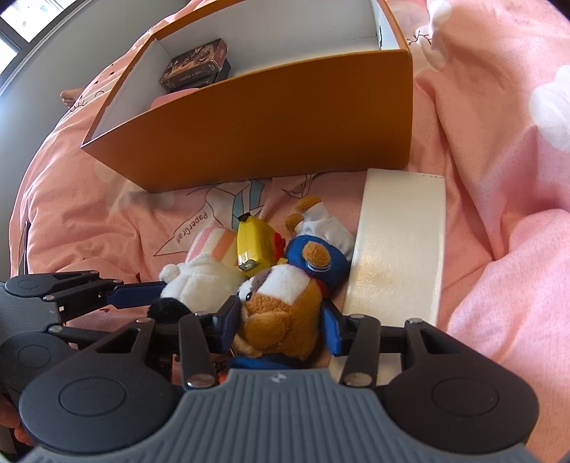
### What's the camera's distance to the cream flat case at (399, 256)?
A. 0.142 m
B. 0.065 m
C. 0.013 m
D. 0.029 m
A. 0.142 m

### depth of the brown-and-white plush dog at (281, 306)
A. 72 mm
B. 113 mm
B. 113 mm

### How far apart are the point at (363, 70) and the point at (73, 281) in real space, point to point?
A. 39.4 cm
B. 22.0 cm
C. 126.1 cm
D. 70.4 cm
B. 22.0 cm

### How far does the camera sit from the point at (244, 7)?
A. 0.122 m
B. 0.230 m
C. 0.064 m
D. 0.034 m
B. 0.230 m

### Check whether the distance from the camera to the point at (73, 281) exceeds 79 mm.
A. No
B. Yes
B. Yes

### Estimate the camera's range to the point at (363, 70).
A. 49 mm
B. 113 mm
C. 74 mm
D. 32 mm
B. 113 mm

